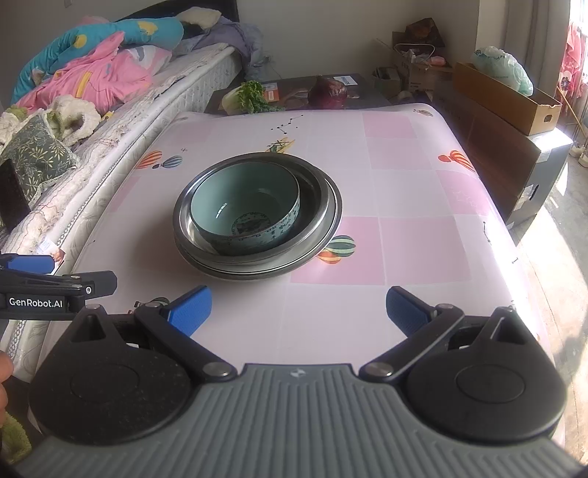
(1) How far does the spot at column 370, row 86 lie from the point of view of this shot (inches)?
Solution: 31.3
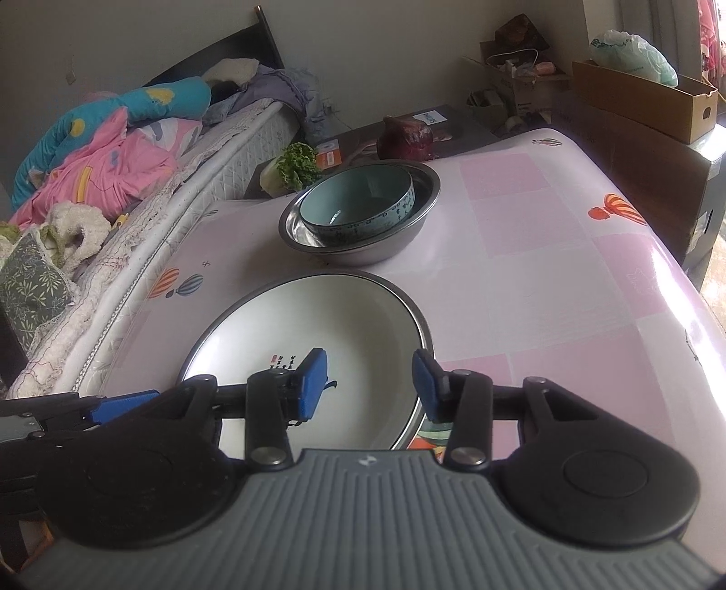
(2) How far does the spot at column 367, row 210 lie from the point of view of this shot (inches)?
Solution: 13.8
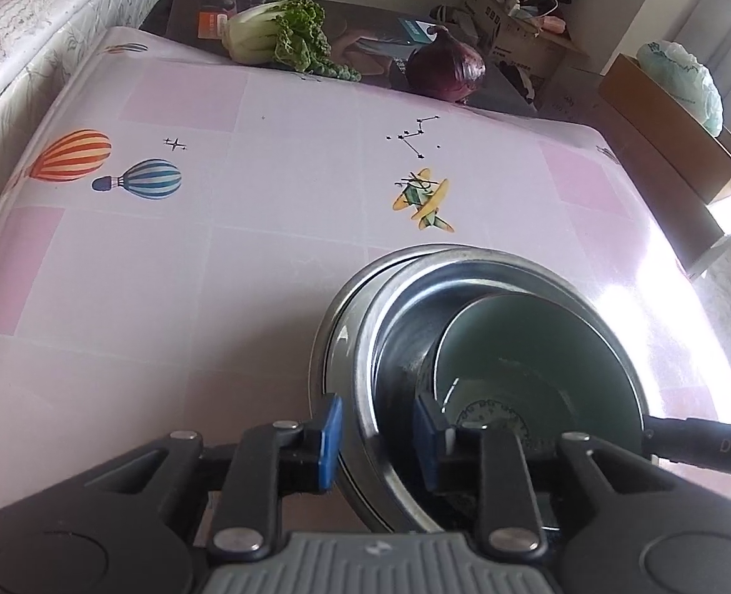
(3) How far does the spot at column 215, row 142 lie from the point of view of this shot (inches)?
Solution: 13.1
